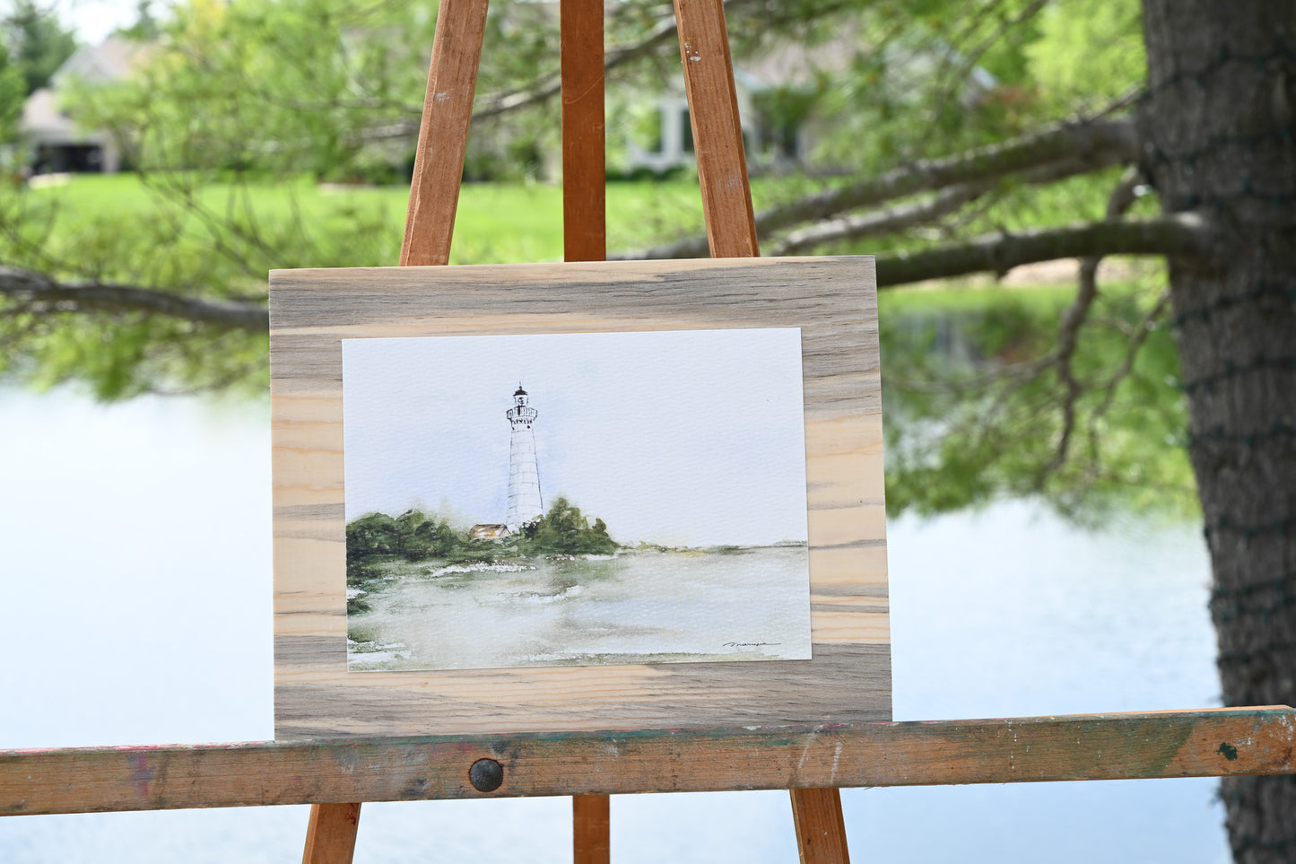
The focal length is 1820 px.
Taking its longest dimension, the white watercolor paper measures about 0.36 meters.
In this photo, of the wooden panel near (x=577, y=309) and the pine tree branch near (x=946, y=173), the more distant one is the pine tree branch.
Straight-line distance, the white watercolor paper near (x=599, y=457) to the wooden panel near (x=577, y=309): 0.12 meters.
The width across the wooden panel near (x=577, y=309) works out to 0.47 meters.
